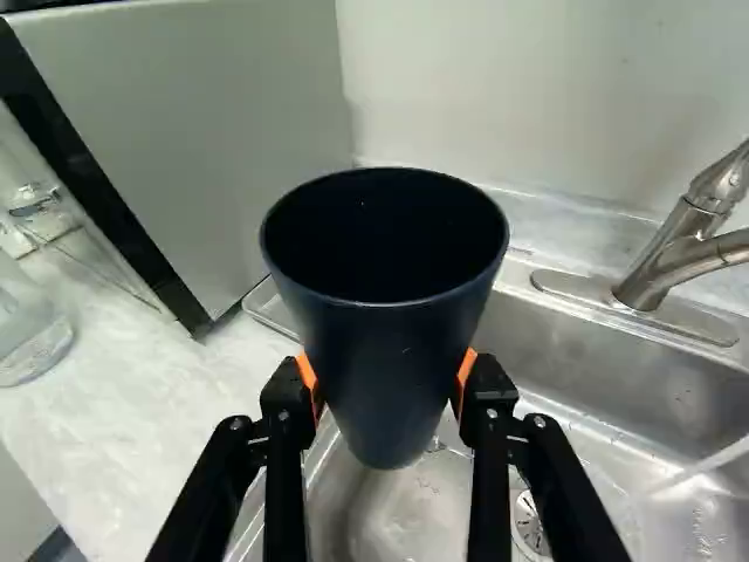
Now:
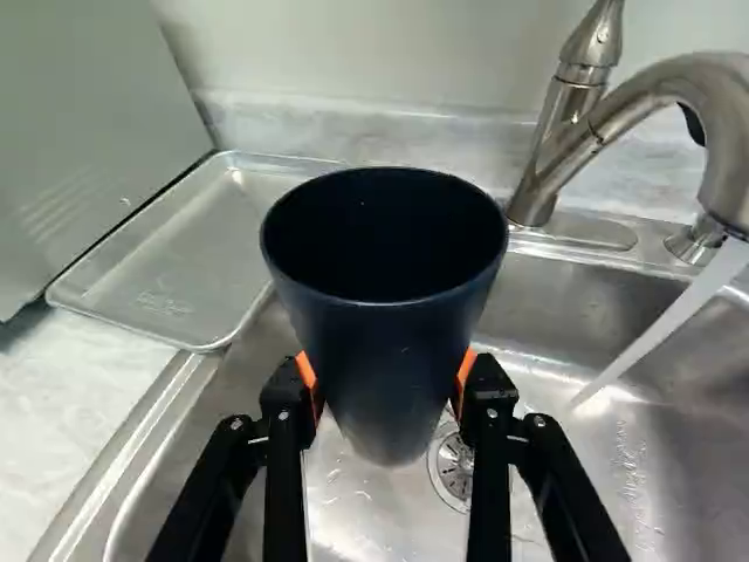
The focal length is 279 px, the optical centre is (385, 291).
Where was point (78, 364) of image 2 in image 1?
[262, 360]
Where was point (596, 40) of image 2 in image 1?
[727, 182]
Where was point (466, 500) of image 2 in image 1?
[539, 552]
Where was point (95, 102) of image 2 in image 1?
[301, 166]
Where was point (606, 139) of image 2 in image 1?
[730, 262]
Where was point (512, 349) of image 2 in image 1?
[593, 416]
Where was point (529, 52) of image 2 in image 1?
[653, 164]
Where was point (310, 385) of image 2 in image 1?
on the gripper
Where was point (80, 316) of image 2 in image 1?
[260, 323]
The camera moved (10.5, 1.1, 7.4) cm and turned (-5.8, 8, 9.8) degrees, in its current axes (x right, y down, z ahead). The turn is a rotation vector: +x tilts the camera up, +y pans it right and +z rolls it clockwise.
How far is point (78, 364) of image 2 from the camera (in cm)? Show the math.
Same point in image 1: (262, 360)
Lens distortion: too large to triangulate
Depth by eye: about 25.7 cm
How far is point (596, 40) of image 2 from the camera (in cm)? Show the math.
Same point in image 1: (727, 182)
Lens distortion: too large to triangulate
Depth by eye: about 21.3 cm
